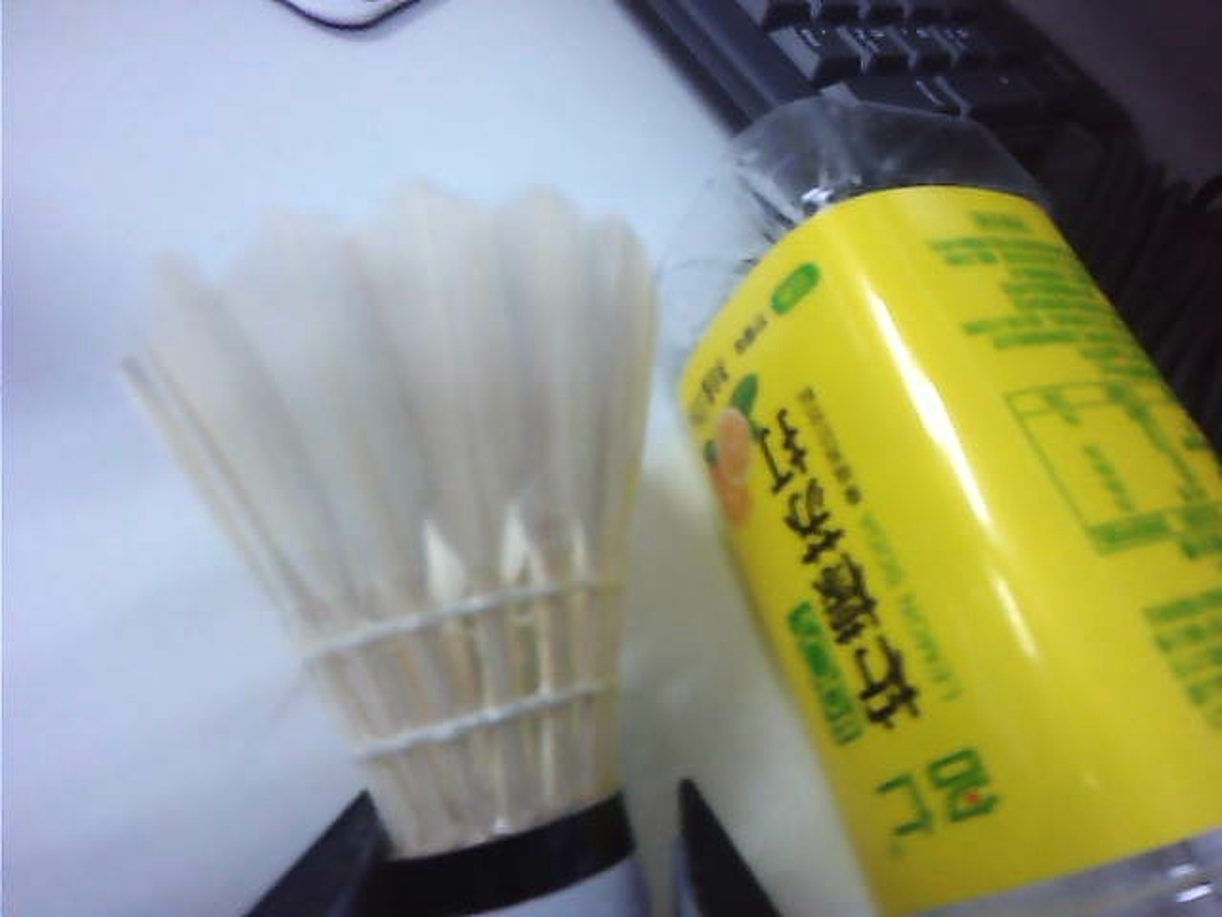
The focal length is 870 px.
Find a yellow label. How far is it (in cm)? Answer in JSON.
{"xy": [953, 478], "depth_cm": 10.0}
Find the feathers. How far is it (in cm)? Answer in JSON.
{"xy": [430, 575], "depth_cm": 8.4}
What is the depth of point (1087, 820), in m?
0.09
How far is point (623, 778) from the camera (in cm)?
11.9
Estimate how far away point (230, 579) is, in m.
0.12
